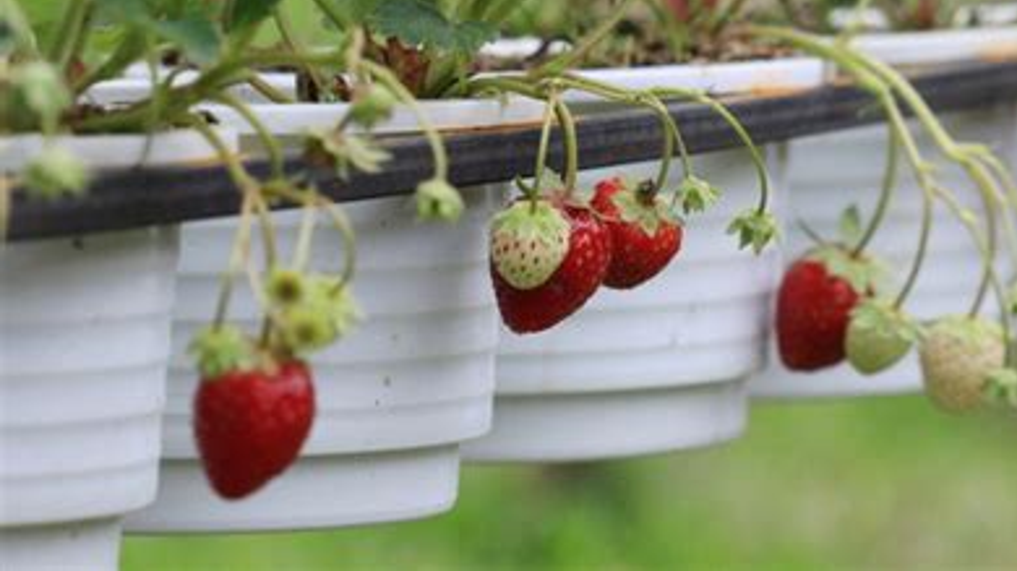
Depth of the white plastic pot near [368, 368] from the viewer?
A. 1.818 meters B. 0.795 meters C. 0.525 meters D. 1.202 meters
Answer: D.
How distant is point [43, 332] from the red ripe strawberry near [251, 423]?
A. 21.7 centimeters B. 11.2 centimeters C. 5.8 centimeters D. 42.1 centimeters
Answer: C.
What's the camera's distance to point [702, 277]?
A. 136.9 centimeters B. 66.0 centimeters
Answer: A.
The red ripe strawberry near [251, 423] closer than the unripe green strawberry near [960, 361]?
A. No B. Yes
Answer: B.
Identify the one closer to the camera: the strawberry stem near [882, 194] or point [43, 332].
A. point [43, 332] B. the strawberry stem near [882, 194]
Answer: A.
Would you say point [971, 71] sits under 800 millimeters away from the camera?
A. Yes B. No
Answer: B.
